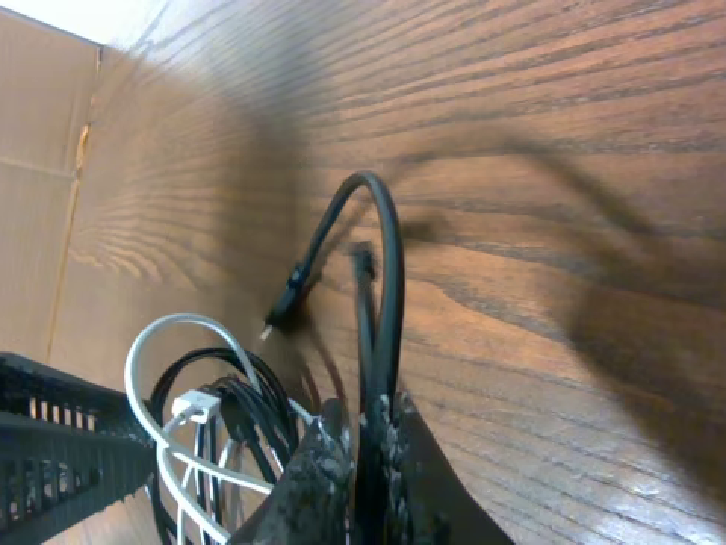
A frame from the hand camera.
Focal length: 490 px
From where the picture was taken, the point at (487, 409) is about 138 millimetres away.
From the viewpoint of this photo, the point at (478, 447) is 138 millimetres away.
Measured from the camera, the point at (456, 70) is 165 millimetres away.
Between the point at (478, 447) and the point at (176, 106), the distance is 392 millimetres.
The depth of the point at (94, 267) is 592 millimetres.
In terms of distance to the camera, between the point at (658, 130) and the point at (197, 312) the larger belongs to the point at (197, 312).
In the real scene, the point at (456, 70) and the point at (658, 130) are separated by 73 millimetres, point to point.
